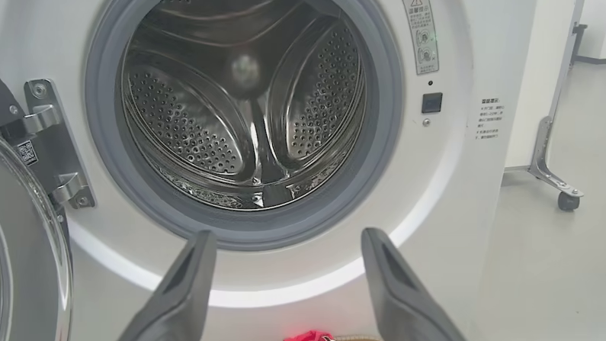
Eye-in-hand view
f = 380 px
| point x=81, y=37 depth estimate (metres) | 0.32 |
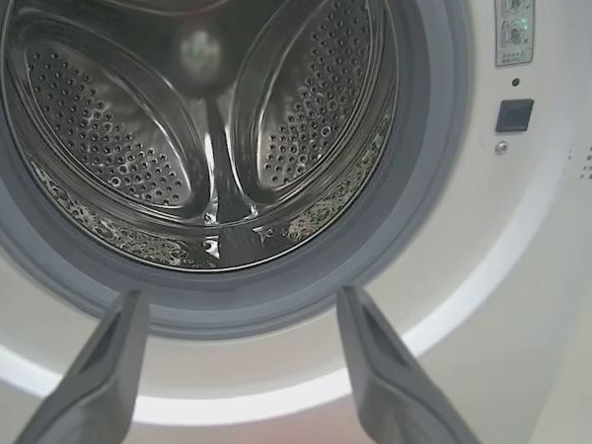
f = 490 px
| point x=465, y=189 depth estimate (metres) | 0.34 |
